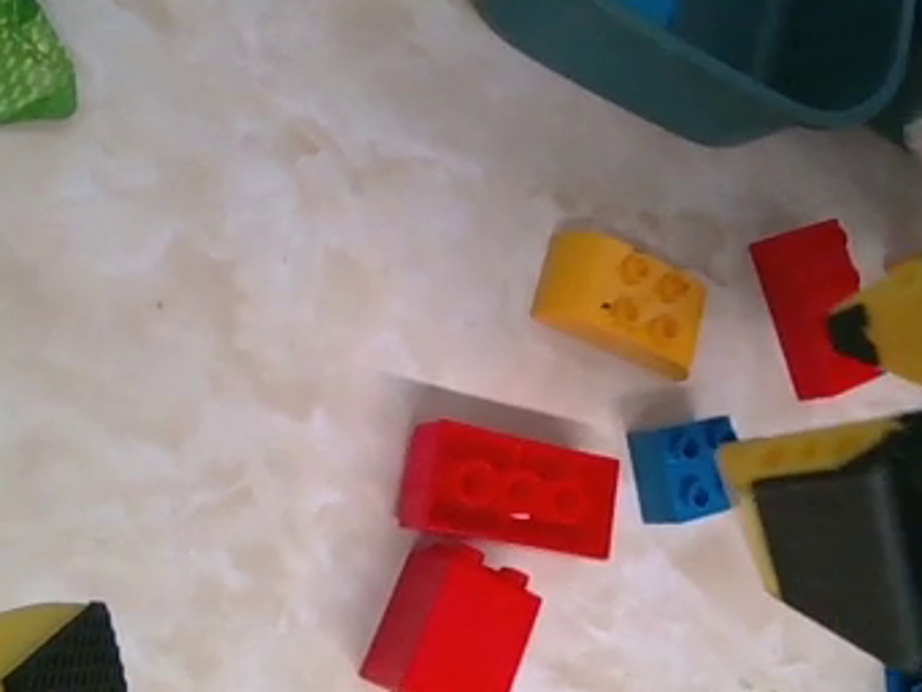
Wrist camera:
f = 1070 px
Q1. Suppose the blue brick at pixel x=677, y=474 stays put and the gripper edges right from the camera's view. Does the gap between them shrink?
A1. yes

Q2. When handing tools across in bottom-to-top image order, which of the blue brick at pixel x=677, y=474 or the orange lego at pixel x=617, y=298 passes over last?
A2. the orange lego

Q3. To get the orange lego at pixel x=617, y=298 more centred, should the arm rotate the camera a bit right?
A3. yes

